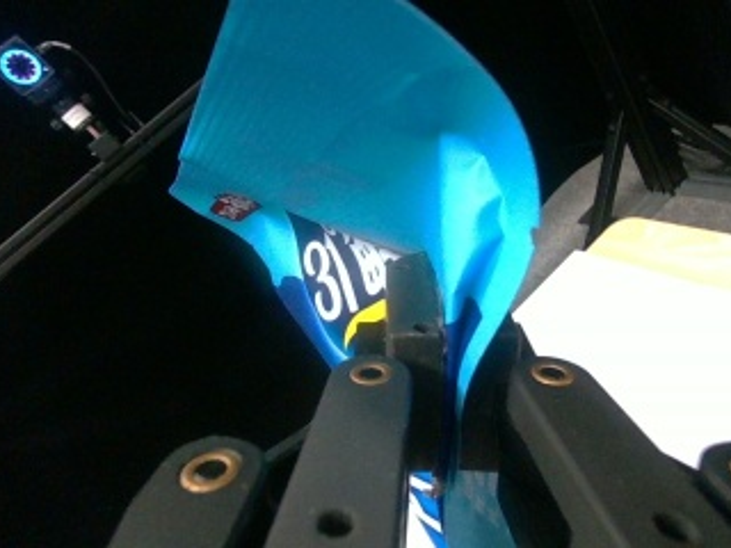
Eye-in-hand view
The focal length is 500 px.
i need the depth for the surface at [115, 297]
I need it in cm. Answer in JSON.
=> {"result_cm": 102}
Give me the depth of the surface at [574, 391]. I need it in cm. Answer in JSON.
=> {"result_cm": 7}
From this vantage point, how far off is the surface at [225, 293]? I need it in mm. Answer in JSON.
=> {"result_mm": 1107}
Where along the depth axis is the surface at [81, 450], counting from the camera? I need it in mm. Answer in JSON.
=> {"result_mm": 1084}
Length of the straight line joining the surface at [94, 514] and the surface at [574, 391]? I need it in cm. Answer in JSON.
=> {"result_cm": 134}
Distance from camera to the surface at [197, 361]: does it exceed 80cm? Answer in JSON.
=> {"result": true}
